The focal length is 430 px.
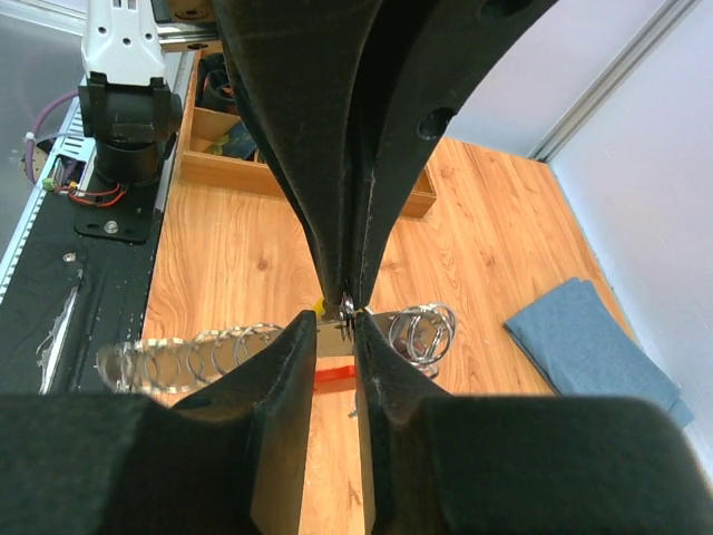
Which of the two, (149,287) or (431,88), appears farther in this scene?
(149,287)

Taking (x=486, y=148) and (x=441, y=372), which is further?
(x=486, y=148)

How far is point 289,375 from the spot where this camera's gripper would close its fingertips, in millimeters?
58

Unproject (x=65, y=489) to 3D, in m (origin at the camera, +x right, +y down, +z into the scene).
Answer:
(-0.020, 0.015, 0.029)

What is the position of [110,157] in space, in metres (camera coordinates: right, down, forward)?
(-0.259, -0.115, 0.460)

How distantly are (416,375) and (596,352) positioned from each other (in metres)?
0.62

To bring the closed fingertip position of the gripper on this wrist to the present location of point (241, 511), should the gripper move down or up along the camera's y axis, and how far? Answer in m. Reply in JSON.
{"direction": "down", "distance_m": 0.017}

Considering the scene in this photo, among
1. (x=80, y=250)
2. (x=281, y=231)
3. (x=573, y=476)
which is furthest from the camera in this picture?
(x=281, y=231)

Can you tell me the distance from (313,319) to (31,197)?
46.1cm

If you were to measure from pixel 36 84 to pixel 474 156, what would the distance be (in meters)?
0.69

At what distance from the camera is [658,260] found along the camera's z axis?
691 mm

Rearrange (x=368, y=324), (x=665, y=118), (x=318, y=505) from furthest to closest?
(x=665, y=118) → (x=318, y=505) → (x=368, y=324)

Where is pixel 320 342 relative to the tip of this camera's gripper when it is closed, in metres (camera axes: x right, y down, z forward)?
(-0.005, 0.008, 0.003)

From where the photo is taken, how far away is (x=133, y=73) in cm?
38.1

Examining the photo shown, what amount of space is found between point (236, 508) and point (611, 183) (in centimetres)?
90.3

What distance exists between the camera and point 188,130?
1.736 feet

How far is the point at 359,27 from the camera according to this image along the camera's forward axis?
0.06 m

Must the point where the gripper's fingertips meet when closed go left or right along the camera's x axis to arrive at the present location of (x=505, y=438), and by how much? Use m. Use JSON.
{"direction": "right", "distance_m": 0.018}

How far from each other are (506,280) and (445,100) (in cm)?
60.9

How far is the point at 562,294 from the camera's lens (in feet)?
2.14

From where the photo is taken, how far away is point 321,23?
61 millimetres

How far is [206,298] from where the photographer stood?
1.518ft

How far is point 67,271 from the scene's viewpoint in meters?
0.42

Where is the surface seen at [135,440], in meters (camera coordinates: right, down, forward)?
(-0.017, 0.014, 0.035)

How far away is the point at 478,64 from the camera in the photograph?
78mm

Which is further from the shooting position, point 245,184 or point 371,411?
point 245,184

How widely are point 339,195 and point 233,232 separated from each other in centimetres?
44.1
